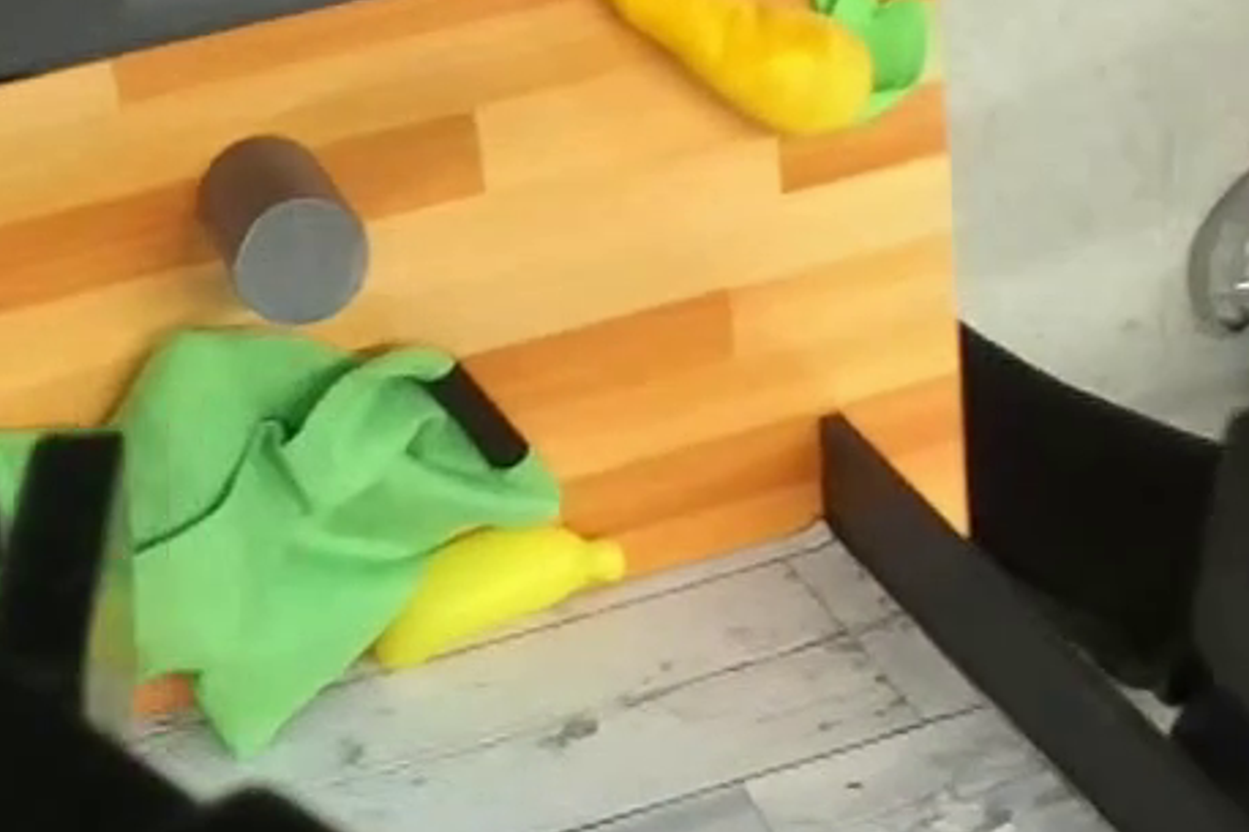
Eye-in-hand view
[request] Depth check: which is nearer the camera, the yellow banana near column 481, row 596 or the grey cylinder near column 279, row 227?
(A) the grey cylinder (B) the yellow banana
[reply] A
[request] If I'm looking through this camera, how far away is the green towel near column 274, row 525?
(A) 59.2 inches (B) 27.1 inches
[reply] B
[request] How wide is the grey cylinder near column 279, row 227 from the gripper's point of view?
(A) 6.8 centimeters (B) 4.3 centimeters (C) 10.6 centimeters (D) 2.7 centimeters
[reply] B
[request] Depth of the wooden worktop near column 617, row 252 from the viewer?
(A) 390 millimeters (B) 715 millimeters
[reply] B
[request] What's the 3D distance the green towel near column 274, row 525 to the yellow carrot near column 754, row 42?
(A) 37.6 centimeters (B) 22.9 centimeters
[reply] B
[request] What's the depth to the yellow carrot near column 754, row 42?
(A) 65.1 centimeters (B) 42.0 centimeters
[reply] A
